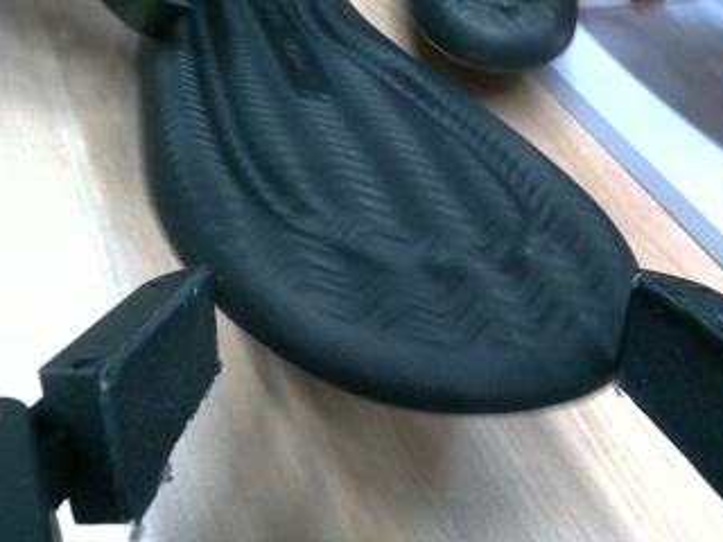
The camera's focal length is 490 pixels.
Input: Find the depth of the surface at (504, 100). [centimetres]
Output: About 28.0 centimetres.
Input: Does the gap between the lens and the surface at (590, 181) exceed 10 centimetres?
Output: Yes.
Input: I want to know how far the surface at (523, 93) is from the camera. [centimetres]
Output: About 28.8 centimetres.
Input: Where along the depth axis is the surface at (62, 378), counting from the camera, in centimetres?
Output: About 6.2 centimetres.
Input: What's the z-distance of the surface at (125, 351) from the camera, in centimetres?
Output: About 6.7 centimetres.
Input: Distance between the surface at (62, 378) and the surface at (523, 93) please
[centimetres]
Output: About 28.8 centimetres.
